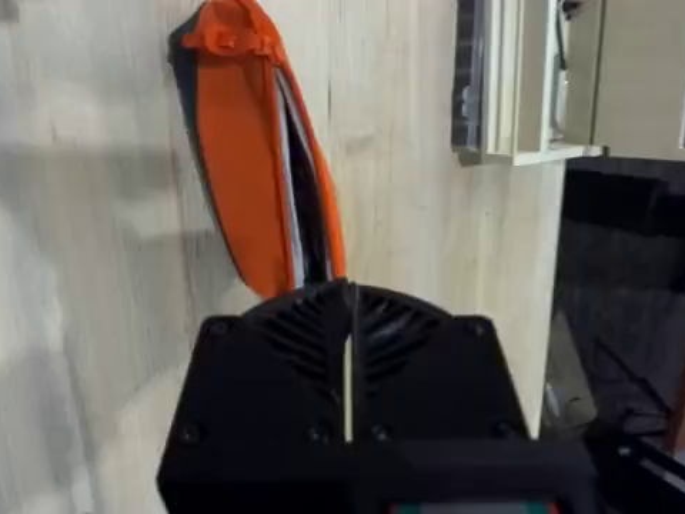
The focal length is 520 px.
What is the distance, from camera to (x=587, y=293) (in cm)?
224.5

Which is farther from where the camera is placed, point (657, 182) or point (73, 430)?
point (657, 182)

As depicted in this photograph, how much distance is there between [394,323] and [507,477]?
7.0 centimetres

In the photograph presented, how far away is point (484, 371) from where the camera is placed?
5.70 inches

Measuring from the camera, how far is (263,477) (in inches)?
4.31

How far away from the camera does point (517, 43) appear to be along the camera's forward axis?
1.528ft

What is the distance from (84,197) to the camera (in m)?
0.371

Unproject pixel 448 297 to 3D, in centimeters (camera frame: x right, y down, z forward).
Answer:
(11.7, 4.5, 57.5)

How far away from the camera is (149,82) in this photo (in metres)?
0.373

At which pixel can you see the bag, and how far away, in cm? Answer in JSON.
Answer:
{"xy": [254, 157], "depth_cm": 35.7}

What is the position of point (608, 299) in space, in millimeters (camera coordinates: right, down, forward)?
(1196, 189, 2347)

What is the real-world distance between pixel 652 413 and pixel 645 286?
73.8cm

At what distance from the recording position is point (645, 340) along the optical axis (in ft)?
8.542

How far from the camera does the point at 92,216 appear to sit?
1.235 feet

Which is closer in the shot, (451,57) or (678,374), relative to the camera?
(451,57)

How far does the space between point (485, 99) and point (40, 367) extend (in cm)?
43.0

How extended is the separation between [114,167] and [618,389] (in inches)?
108.45

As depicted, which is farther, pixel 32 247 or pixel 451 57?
pixel 451 57
